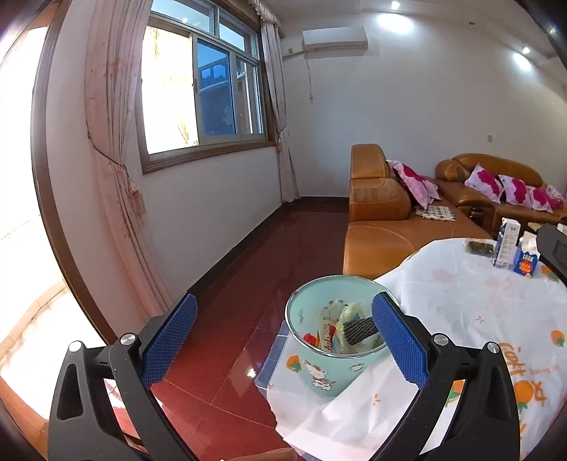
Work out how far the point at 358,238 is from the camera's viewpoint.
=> 109.3 centimeters.
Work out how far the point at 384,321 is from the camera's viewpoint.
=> 9.4 centimeters.
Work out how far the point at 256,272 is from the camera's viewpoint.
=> 163.8 centimeters.
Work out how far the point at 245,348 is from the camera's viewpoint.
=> 98.2 centimeters.
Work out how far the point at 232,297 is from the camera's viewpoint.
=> 136.1 centimeters.
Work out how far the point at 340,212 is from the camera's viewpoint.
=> 268.2 centimeters.
